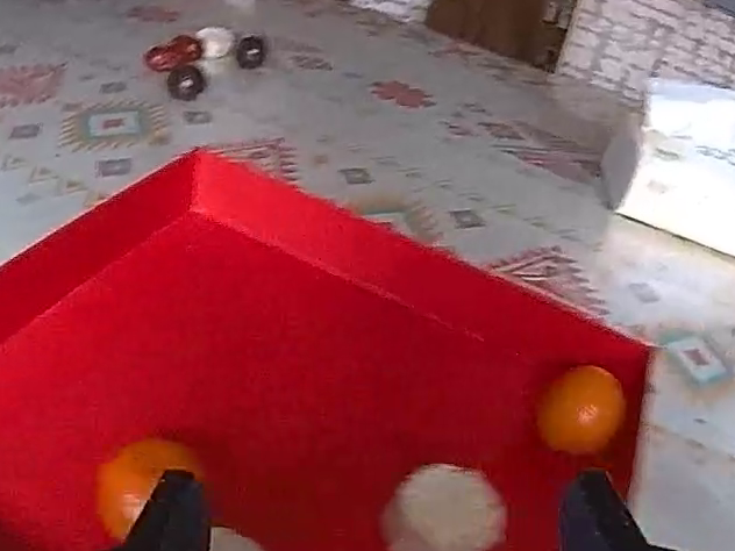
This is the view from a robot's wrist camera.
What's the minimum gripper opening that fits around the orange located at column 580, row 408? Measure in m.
0.037 m
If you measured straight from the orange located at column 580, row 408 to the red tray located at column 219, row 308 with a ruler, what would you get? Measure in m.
0.152 m
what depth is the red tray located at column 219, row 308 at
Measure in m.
0.295 m
